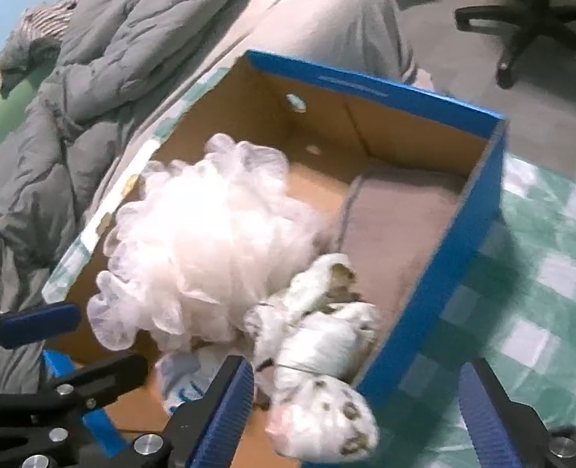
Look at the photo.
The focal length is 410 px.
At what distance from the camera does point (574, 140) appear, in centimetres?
96.3 centimetres from the camera.
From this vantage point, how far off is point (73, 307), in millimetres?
Roughly 212 millimetres from the viewpoint.
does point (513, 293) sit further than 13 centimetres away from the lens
yes
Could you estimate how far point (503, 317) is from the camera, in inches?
10.2 inches, roughly.
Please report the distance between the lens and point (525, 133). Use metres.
1.040 metres.
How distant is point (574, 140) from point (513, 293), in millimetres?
Just about 1019 millimetres.
